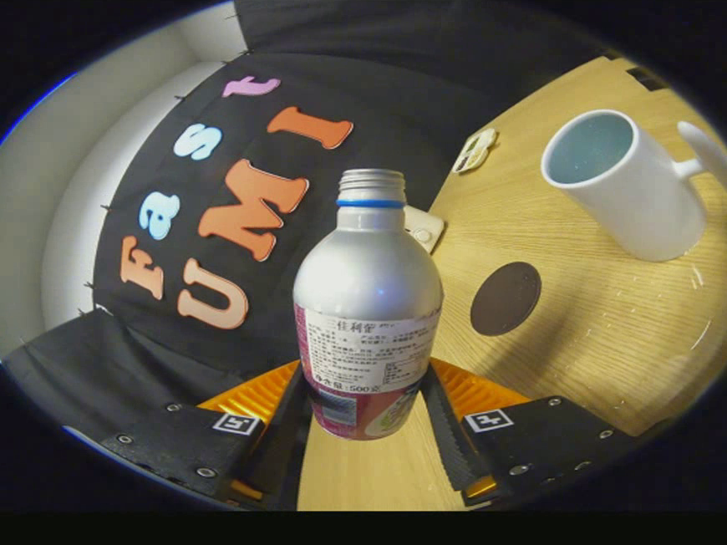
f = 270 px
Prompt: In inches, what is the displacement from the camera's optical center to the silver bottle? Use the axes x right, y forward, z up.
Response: [0.2, 3.6, -0.4]

